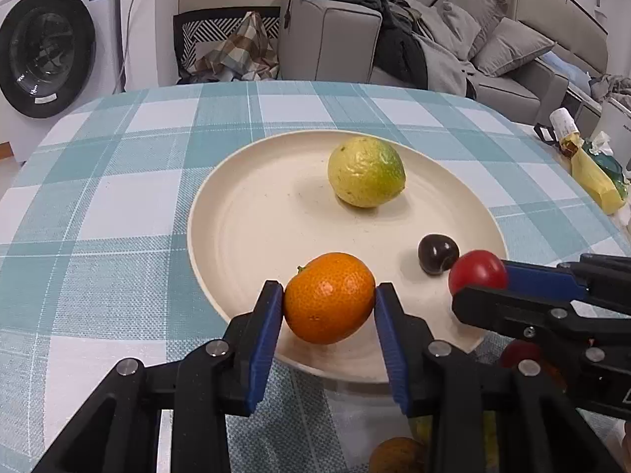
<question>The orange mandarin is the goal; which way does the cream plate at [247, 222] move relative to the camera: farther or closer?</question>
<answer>closer</answer>
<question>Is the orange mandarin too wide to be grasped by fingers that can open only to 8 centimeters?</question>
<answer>no</answer>
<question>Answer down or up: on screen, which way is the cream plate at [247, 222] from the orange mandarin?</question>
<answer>up</answer>
